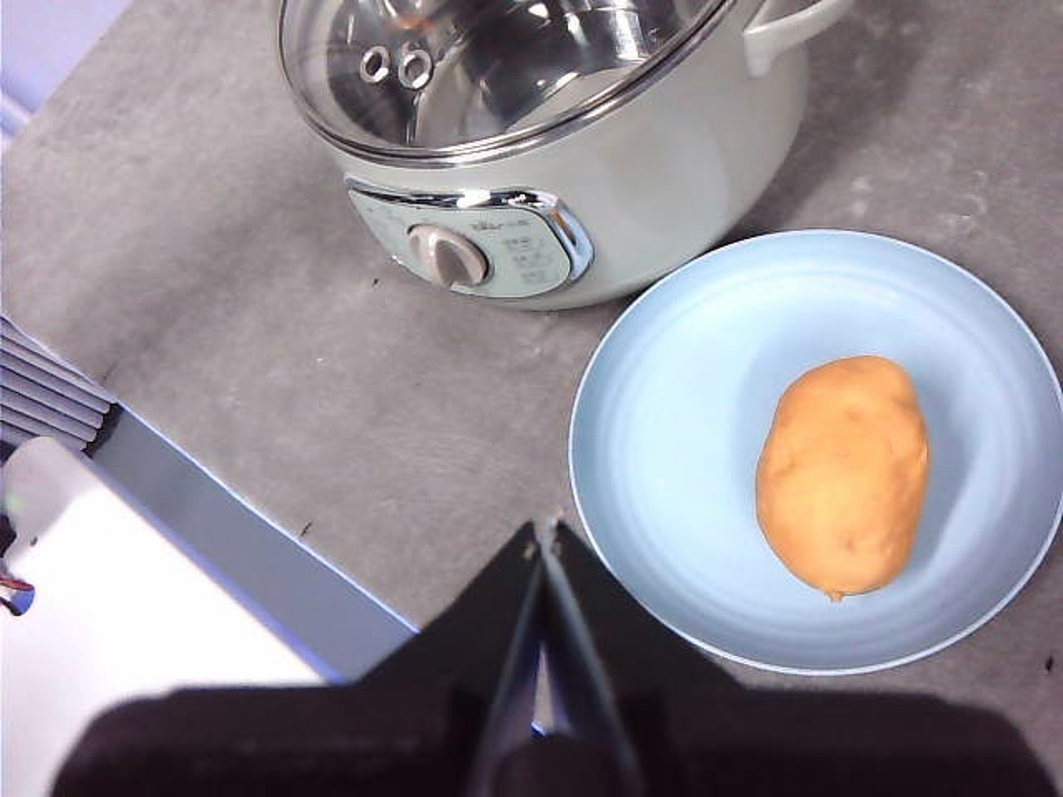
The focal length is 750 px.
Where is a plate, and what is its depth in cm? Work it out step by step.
Position in the image: (698, 417)
Edges: (815, 229), (815, 674)
Span in the image = 674 - 229 = 445 px
Physical span ≈ 19.8 cm
Depth = focal length × physical span / span in the image = 750 × 19.8 / 445 = 33.4 cm
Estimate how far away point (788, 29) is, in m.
0.289
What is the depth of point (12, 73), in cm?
120.2
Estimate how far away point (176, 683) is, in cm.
40.1
